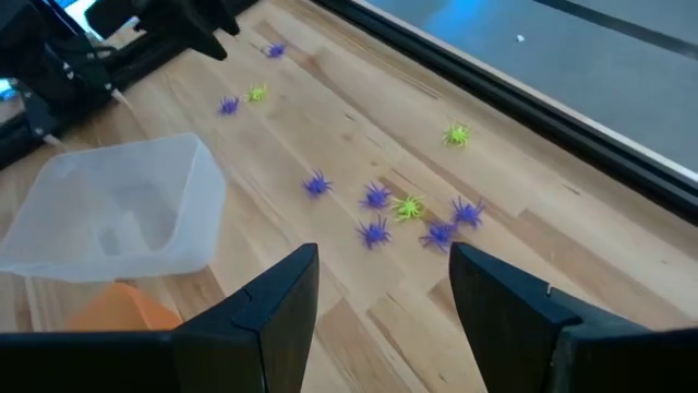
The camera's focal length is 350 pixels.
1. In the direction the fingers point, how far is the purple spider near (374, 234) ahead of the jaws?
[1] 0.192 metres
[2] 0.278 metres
[1]
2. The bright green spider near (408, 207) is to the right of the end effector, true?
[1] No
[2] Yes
[2]
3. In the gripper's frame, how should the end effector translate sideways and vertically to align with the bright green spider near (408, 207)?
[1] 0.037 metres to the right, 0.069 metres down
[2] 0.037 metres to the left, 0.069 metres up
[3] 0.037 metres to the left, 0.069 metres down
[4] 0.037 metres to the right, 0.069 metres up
[1]
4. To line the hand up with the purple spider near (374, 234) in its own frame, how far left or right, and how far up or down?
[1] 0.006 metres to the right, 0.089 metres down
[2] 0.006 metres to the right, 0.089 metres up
[1]
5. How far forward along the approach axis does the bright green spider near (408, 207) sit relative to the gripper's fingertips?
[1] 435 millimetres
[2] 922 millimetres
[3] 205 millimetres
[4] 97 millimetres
[3]
